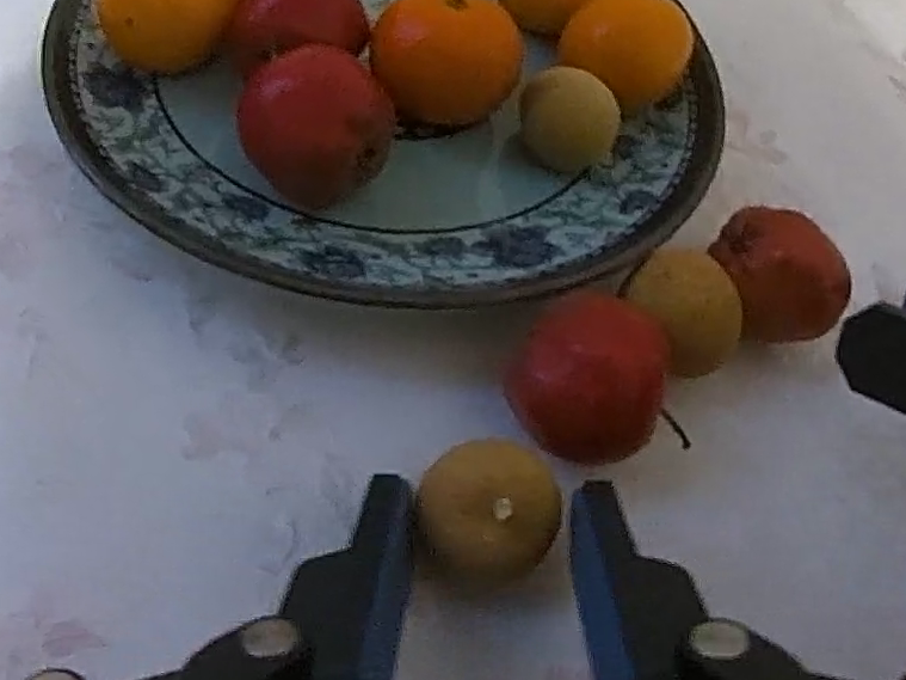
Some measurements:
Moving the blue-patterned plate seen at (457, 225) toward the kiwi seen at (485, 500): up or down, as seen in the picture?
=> down
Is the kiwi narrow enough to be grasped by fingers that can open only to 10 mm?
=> no
